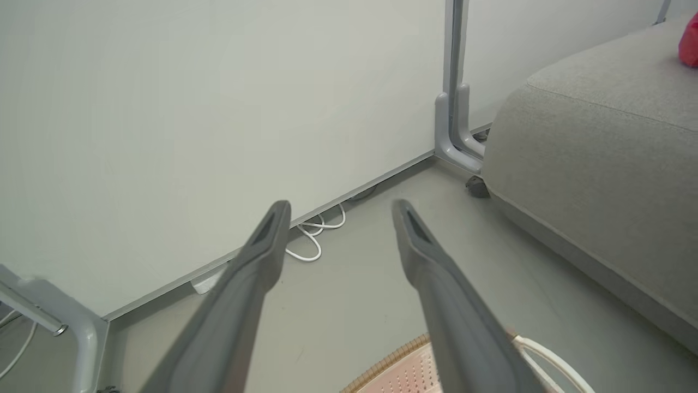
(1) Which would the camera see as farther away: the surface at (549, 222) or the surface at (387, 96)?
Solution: the surface at (387, 96)
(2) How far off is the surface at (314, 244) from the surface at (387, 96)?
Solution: 41.3 cm
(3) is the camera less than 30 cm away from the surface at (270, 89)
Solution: no
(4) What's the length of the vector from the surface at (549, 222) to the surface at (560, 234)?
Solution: 2.5 cm
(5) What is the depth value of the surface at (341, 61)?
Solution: 53.2 cm
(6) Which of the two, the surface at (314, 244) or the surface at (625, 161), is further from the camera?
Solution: the surface at (314, 244)
